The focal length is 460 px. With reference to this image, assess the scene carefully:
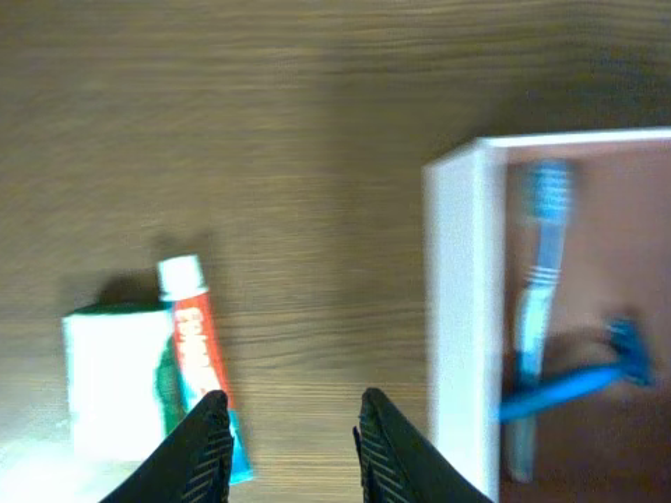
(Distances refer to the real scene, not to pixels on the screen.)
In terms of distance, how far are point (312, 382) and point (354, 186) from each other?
122 millimetres

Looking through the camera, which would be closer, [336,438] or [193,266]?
[193,266]

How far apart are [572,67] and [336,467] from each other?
0.905 feet

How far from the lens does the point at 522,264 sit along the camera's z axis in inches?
10.87

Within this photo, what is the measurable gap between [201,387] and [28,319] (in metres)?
0.124

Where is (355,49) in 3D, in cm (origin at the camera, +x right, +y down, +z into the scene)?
(1.1, -11.8, 26.7)

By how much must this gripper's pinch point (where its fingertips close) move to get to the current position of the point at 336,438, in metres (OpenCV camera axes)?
(0.009, 0.082, 0.186)

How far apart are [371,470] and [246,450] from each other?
0.226m

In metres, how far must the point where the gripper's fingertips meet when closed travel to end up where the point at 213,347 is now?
0.178

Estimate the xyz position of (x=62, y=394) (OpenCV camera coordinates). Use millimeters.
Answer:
(-175, 92, 275)

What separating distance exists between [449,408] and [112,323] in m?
0.192

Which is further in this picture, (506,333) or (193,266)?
(506,333)

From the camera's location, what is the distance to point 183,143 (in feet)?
0.879

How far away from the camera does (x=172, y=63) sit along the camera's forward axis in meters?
0.265

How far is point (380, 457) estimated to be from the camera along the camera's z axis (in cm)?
7.4

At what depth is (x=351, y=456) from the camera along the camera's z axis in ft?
0.924

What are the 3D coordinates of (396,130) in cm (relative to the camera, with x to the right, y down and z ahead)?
(3.5, -7.1, 27.0)

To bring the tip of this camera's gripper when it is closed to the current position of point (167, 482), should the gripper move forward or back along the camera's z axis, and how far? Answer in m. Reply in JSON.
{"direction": "back", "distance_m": 0.037}

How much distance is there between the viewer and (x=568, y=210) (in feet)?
0.901

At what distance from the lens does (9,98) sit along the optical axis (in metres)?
0.264

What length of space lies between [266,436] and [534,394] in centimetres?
16.3

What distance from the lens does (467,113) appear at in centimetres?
27.1

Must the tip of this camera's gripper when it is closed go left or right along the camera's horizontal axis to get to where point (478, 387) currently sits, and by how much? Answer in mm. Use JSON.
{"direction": "right", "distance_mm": 69}

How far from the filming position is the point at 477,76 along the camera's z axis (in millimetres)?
269
